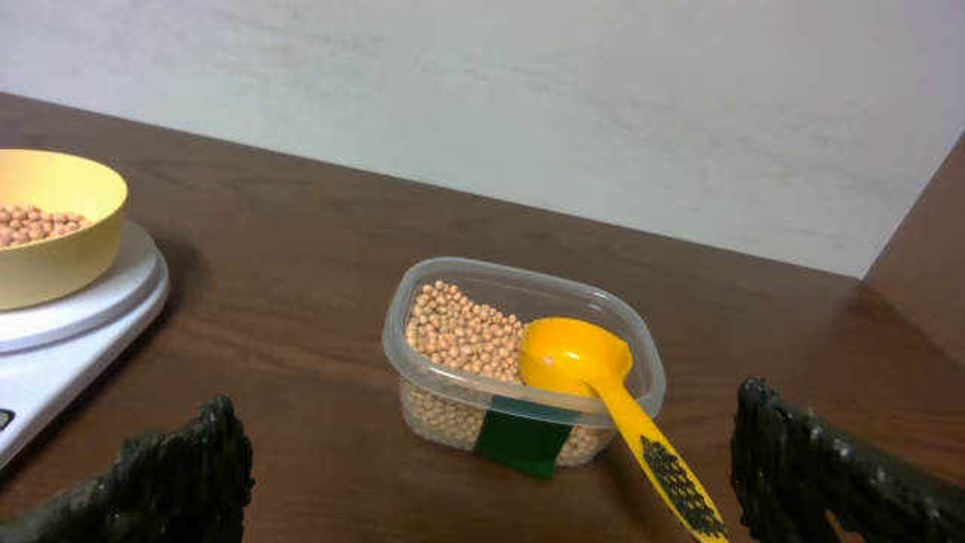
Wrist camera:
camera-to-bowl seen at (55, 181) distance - 306 mm
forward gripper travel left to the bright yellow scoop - 166 mm
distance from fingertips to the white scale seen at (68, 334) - 277 mm
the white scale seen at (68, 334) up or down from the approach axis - Down
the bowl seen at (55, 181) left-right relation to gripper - Left
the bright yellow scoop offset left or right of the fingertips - 57 mm right
